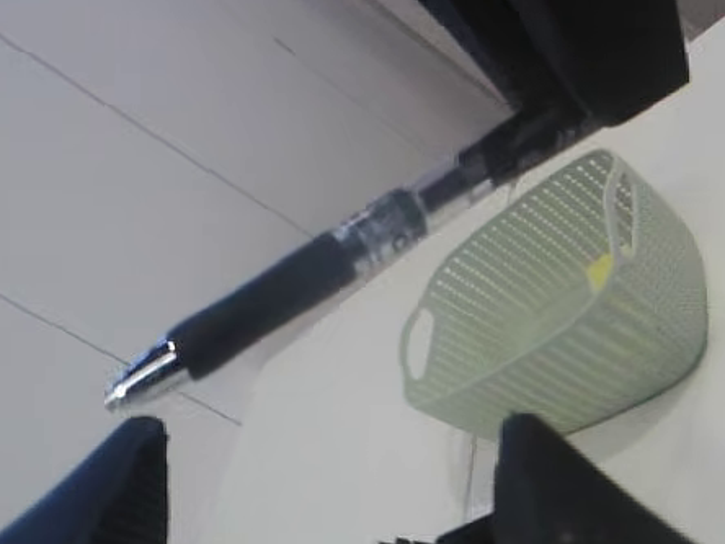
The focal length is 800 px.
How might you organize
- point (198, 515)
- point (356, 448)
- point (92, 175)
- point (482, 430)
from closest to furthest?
point (482, 430) → point (356, 448) → point (198, 515) → point (92, 175)

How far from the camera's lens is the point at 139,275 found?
3.914ft

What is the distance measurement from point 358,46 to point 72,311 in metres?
0.921

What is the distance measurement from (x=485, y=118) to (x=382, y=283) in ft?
3.301

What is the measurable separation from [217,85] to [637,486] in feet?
3.722

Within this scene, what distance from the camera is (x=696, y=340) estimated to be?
49.6 cm

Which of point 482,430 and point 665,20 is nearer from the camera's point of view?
point 665,20

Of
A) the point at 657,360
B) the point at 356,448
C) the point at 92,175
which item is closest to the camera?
the point at 657,360

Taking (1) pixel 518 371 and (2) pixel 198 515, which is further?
(2) pixel 198 515

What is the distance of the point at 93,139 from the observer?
1.234m

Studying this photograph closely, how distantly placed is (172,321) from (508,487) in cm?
112.8

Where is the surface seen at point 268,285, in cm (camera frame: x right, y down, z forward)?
(-1.8, 0.2, 14.9)

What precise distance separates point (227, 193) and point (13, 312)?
1.395 feet

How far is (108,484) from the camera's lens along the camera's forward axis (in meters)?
0.094

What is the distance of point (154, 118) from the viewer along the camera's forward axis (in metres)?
1.320

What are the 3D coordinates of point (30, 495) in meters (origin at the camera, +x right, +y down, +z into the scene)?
(-0.412, 0.278, 0.984)

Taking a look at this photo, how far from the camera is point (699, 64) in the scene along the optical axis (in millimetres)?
674

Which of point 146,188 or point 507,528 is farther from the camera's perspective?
point 146,188

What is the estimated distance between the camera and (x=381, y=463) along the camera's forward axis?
2.530 ft

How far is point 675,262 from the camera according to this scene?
505 millimetres

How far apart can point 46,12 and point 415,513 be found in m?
1.013

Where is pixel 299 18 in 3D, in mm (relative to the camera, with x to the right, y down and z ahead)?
(-131, -526, 1659)

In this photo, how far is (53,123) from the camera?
120.3 centimetres
